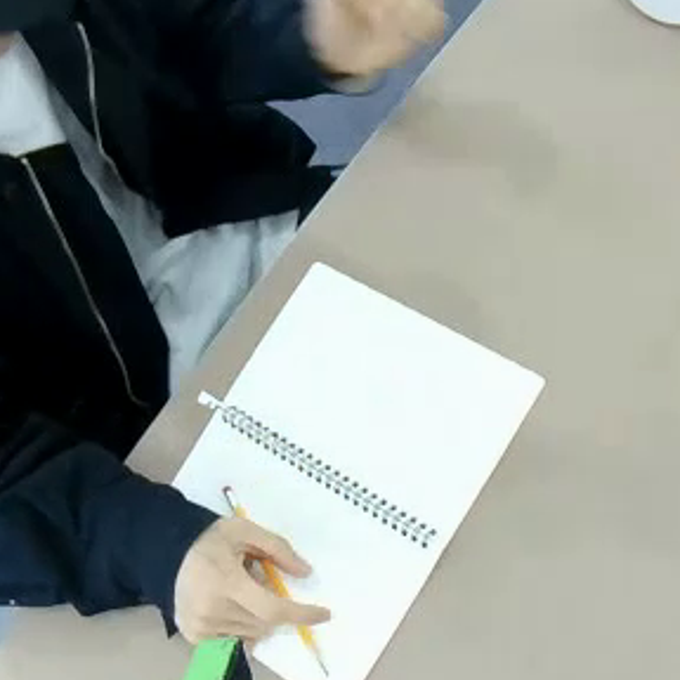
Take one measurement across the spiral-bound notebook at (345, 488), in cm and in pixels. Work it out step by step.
Real size ≈ 21.0 cm
Opposite edges: (204, 403), (444, 549)
Size in pixels = sqrt((444 - 204)^2 + (549 - 403)^2) = 281 px
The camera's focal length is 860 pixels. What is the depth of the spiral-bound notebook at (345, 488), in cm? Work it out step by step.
Distance from the camera = focal length * real size / size in pixels = 860 * 21.0 / 281 = 64.3 cm
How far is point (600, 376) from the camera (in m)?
0.62
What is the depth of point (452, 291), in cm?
65.8
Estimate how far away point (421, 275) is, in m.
0.67
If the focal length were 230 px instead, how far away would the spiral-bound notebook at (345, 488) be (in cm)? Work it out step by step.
Distance from the camera = focal length * real size / size in pixels = 230 * 21.0 / 281 = 17.2 cm
